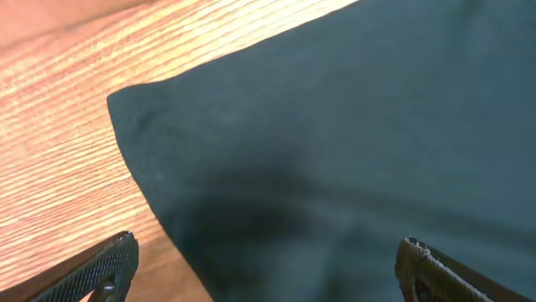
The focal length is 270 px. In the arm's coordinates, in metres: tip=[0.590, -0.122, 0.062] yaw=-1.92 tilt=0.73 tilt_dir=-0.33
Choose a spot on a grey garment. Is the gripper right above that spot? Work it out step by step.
Grey garment: pixel (339, 142)
Where the gripper would land: (269, 240)
Error right in the image ~ 0.044 m
Error up in the image ~ 0.058 m
Image right, in the arm's axes = (cos(yaw), sin(yaw)) = (cos(-1.92), sin(-1.92)) = (-0.342, -0.940)
Image up, in the arm's axes = (-sin(yaw), cos(yaw)) = (0.940, -0.342)
Move = error right * image right + error up * image up = 0.044 * (-0.342, -0.940) + 0.058 * (0.940, -0.342) = (0.039, -0.061) m
Goal = tip + move = (0.590, -0.122) + (0.039, -0.061) = (0.629, -0.183) m
Length of the move = sqrt(0.039**2 + (-0.061)**2) = 0.072 m
Lined up (within 0.02 m)? 0.072 >= 0.02, so no
